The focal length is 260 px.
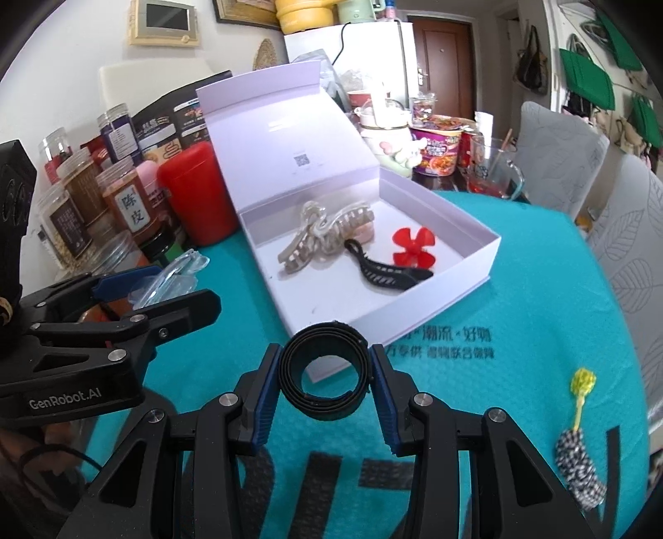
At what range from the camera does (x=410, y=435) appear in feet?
0.203

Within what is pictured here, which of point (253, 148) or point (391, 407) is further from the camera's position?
point (253, 148)

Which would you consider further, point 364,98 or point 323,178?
point 364,98

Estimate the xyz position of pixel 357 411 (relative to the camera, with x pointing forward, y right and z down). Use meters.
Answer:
(0.179, 0.024, 0.099)

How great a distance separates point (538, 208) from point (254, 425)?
46.9cm

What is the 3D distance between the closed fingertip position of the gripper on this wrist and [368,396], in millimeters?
83

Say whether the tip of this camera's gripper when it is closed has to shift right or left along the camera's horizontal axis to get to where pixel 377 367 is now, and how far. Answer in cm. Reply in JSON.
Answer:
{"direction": "right", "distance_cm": 1.9}

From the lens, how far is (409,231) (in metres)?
0.261

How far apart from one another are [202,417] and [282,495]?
13.5 cm

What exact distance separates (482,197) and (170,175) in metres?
0.476

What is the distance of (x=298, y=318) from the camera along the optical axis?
25.0 cm

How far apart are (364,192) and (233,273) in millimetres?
227

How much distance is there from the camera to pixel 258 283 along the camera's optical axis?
0.973ft

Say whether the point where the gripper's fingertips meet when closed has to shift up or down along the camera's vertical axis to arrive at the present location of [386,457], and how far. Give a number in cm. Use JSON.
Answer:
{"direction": "down", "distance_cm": 8.9}

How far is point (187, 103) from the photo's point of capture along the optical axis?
1.024 ft

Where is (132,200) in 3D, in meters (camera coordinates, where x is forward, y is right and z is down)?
(0.246, -0.248, -0.106)

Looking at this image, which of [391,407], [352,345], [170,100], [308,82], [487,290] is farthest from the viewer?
[308,82]

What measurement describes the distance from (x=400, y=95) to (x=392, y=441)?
42.55 inches

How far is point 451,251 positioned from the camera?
28.1cm

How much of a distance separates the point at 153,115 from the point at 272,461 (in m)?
0.523

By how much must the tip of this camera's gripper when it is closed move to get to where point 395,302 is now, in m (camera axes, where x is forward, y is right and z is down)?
(0.052, 0.049, -0.022)

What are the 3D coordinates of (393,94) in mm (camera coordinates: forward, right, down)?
(769, 260, -732)

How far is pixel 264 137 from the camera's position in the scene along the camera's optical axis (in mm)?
334

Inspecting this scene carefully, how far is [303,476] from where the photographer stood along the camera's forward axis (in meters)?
0.146

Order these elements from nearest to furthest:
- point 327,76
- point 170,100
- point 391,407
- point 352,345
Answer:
point 391,407
point 352,345
point 170,100
point 327,76

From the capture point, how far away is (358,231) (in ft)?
1.005

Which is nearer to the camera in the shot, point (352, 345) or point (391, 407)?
point (391, 407)
